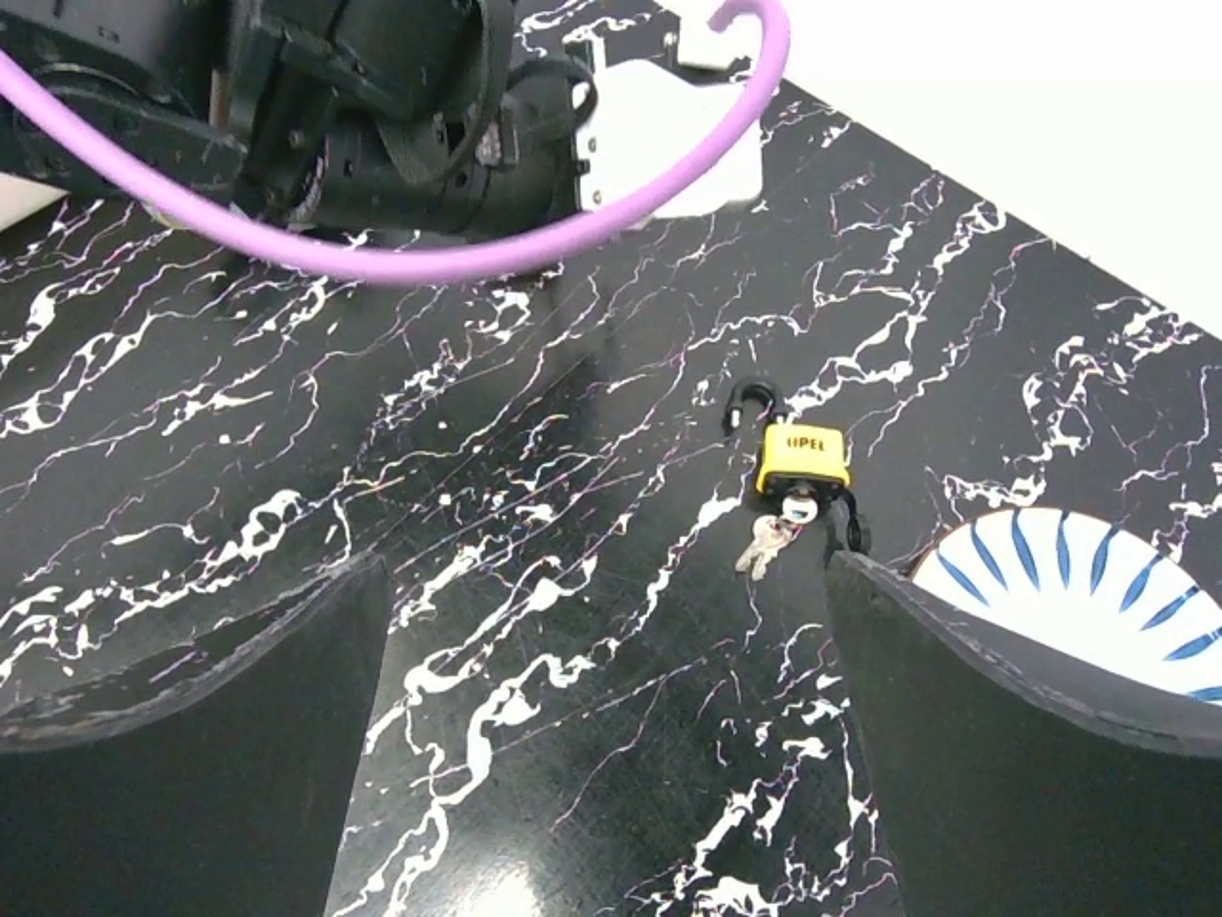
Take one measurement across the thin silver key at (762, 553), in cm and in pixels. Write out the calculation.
Physical span: about 4.0 cm
Endpoints: (750, 578), (780, 518)
Span in the image = sqrt((780 - 750)^2 + (578 - 518)^2) = 67 px
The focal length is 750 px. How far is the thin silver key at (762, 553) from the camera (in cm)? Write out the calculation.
Distance from the camera = focal length * physical span / span in the image = 750 * 4.0 / 67 = 44.8 cm
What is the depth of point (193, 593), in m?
0.395
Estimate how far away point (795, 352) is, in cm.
49.0
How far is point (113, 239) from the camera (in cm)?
49.4
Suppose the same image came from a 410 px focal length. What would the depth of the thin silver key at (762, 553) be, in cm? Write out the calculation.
Distance from the camera = focal length * physical span / span in the image = 410 * 4.0 / 67 = 24.5 cm
